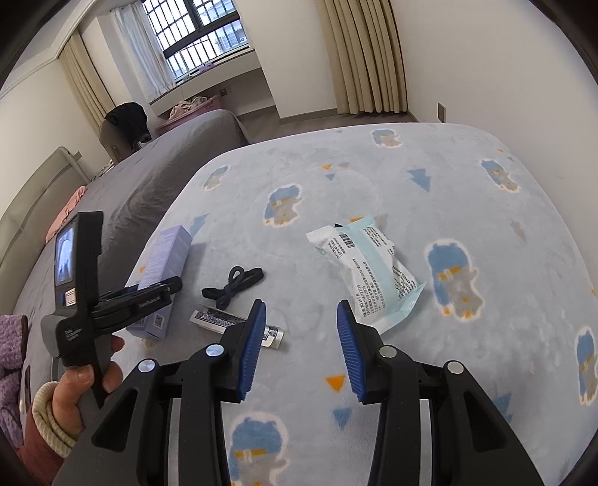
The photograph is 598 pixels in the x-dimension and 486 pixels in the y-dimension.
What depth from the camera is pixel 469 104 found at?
50.8 centimetres

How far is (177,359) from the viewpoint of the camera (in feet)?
0.669

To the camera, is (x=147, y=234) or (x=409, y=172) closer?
(x=409, y=172)

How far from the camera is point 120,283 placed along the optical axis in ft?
1.568

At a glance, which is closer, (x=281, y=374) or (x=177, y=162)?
(x=281, y=374)

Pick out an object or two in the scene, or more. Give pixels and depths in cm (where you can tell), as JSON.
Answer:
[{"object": "box", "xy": [163, 261], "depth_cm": 24.5}, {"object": "small tube", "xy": [232, 322]}, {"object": "black hair tie", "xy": [233, 282]}]

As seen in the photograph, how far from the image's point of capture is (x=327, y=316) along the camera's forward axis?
0.648ft

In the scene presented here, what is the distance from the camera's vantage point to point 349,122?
1.461 metres

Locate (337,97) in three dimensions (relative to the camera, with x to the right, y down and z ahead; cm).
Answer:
(27.5, -117.9, 141.3)

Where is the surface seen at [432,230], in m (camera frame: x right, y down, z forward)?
(0.143, -0.027, 0.219)

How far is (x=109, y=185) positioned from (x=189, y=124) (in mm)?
515

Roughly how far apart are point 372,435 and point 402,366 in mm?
116

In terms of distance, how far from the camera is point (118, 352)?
227mm

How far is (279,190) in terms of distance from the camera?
336mm

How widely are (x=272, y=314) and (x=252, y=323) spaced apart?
12.7 centimetres

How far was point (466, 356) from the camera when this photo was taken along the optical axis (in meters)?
0.136

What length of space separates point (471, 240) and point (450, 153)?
0.633 ft

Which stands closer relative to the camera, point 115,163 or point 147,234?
point 147,234
